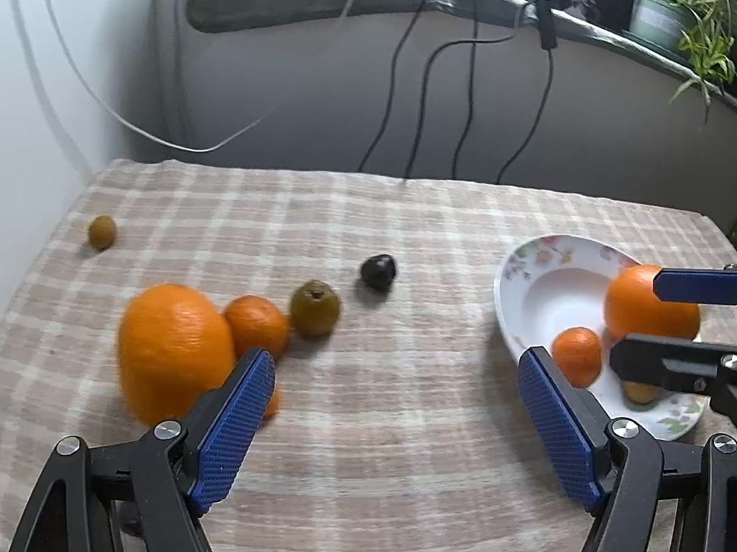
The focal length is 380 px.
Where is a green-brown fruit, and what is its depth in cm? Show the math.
Location: (314, 308)
Edges: (289, 302), (338, 319)
Span in the image = sqrt((338 - 289)^2 + (319 - 302)^2) = 52 px
True span ≈ 3.0 cm
Distance from the camera = focal length * true span / span in the image = 380 * 3.0 / 52 = 21.9 cm
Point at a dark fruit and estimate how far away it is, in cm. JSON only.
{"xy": [378, 271], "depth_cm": 25.0}
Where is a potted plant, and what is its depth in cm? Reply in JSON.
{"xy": [677, 19], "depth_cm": 39.9}
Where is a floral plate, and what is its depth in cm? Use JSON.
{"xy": [513, 297], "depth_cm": 23.6}
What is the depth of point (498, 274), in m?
0.24
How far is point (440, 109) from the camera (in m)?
0.47
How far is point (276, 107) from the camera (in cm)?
44.7
